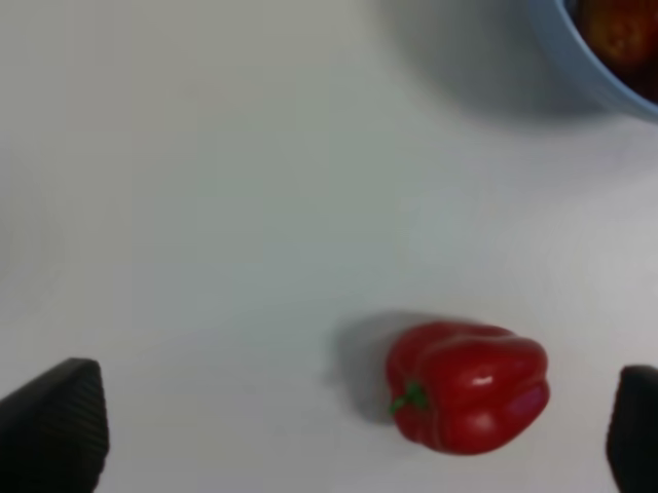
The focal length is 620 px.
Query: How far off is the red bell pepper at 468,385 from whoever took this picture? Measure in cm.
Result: 30.9 cm
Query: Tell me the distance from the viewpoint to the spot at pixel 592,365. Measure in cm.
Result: 39.1 cm
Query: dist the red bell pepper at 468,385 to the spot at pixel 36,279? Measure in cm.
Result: 23.7 cm
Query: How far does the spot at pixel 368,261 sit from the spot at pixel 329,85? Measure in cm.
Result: 10.4 cm
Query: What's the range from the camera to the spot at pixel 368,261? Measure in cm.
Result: 37.0 cm
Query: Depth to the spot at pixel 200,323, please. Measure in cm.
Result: 36.0 cm
